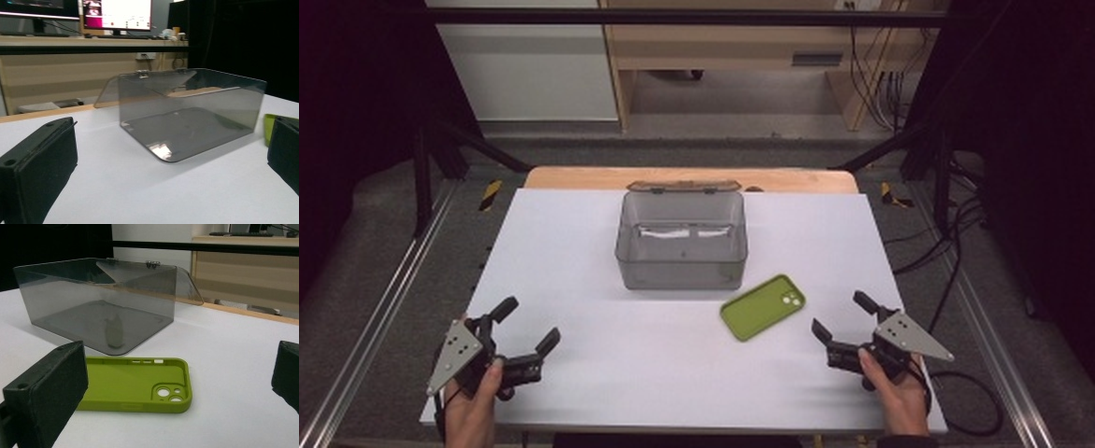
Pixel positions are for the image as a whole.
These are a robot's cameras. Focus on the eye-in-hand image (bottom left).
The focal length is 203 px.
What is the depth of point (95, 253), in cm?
153.8
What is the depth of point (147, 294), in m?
0.279
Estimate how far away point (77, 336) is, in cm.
29.8
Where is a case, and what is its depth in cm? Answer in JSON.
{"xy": [136, 385], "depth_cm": 22.1}
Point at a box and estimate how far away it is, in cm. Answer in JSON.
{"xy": [98, 313], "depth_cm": 25.0}
